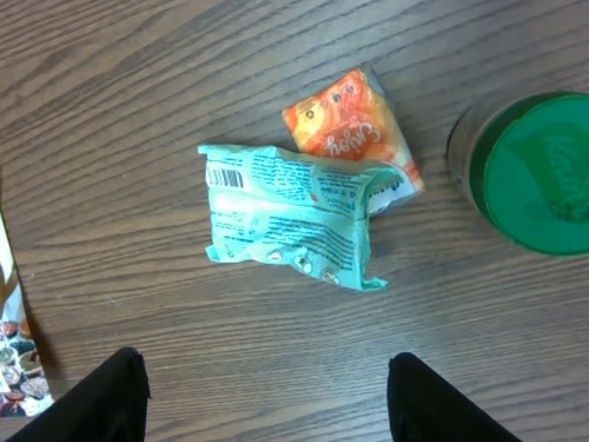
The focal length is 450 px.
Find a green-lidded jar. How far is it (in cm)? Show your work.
Location: (566, 170)
Endpoints: (544, 253), (563, 91)
Size in the image = sqrt((563 - 544)**2 + (253 - 91)**2) = 163 px
True size ~ 6.5 cm
Depth = focal length * true size / size in the image = 450 * 6.5 / 163 = 17.9 cm
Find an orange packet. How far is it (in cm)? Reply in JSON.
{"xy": [350, 126], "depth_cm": 24.0}
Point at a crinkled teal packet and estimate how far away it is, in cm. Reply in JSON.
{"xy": [289, 212], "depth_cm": 25.0}
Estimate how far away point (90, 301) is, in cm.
33.7
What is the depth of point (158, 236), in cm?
31.3
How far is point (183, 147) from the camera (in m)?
0.293
